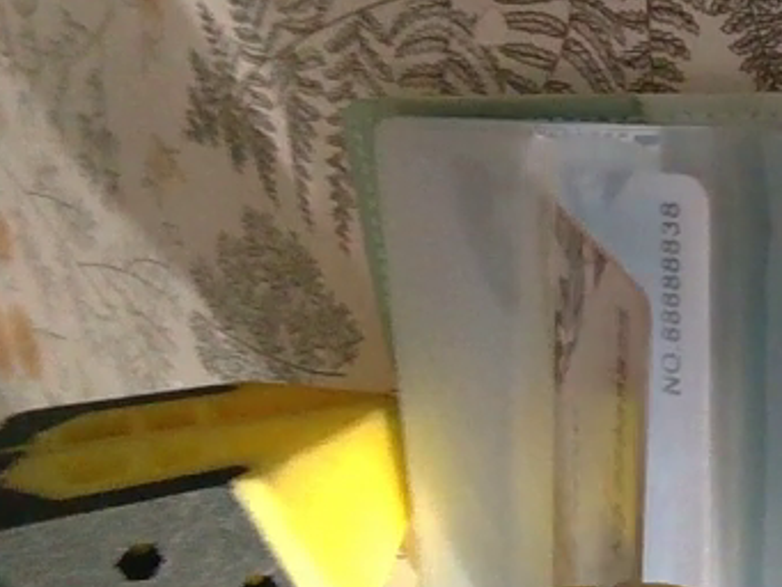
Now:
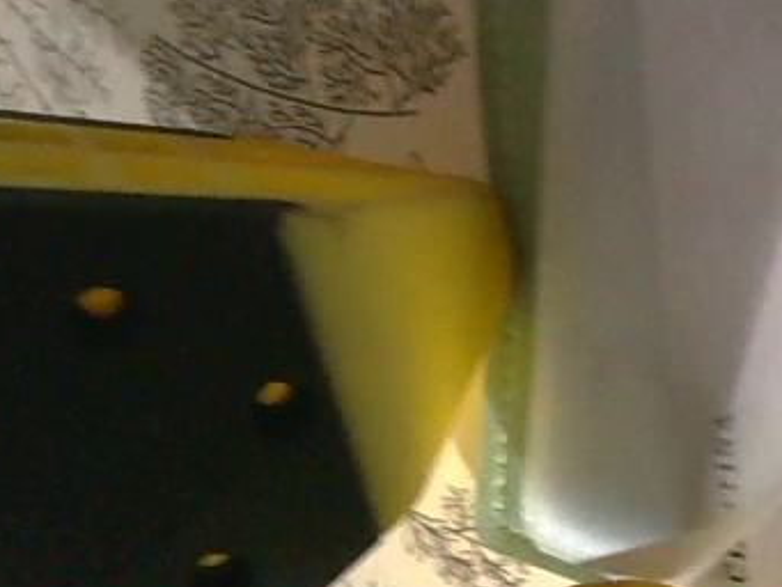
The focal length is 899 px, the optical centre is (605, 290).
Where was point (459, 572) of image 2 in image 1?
out of view
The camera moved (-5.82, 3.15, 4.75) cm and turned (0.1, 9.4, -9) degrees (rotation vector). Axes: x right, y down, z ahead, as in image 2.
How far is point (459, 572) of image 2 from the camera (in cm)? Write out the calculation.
Match in image 1: out of view, so can't triangulate
Estimated depth ≈ 13.1 cm
